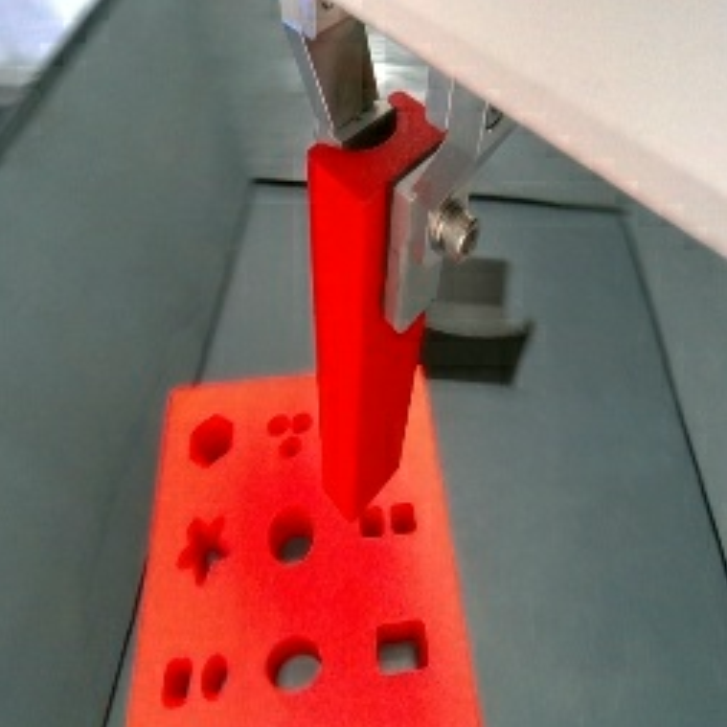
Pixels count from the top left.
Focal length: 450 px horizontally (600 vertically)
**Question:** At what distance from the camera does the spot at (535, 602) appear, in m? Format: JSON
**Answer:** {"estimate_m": 0.375}

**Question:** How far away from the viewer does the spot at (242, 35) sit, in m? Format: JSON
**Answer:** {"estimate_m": 0.592}

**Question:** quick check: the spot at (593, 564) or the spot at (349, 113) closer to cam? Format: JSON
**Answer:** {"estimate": "spot at (349, 113)"}

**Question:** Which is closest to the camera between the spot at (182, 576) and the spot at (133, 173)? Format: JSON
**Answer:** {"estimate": "spot at (182, 576)"}

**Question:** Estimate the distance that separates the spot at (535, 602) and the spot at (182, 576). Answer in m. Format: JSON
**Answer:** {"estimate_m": 0.284}

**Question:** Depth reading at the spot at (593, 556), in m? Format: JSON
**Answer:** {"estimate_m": 0.394}

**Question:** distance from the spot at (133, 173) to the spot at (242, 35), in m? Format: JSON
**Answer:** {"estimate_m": 0.236}

